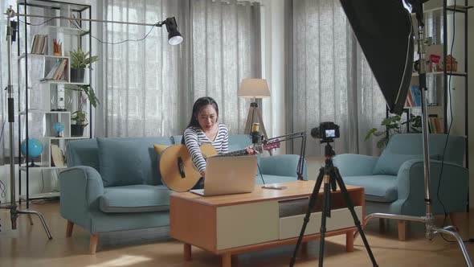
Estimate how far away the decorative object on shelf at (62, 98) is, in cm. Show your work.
Opposite edges: (61, 83), (61, 110)
Physical size ≈ 27.7 cm
Apparent size = 110 - 83 = 27 px
Focal length ≈ 530 px
Distance from the camera = focal length · physical size / apparent size = 530 · 27.7 / 27 = 543.7 cm
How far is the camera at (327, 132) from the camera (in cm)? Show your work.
Opposite edges: (310, 132), (339, 132)
Physical size ≈ 13.9 cm
Apparent size = 339 - 310 = 29 px
Distance from the camera = focal length · physical size / apparent size = 530 · 13.9 / 29 = 254.0 cm
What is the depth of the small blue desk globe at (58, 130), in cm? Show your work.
Opposite edges: (58, 121), (58, 137)
Physical size ≈ 15.2 cm
Apparent size = 137 - 121 = 16 px
Distance from the camera = focal length · physical size / apparent size = 530 · 15.2 / 16 = 503.5 cm
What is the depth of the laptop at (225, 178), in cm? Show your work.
Opposite edges: (194, 192), (254, 189)
Physical size ≈ 33.8 cm
Apparent size = √((254 - 194)² + (192 - 189)²) = 60 px
Distance from the camera = focal length · physical size / apparent size = 530 · 33.8 / 60 = 298.6 cm
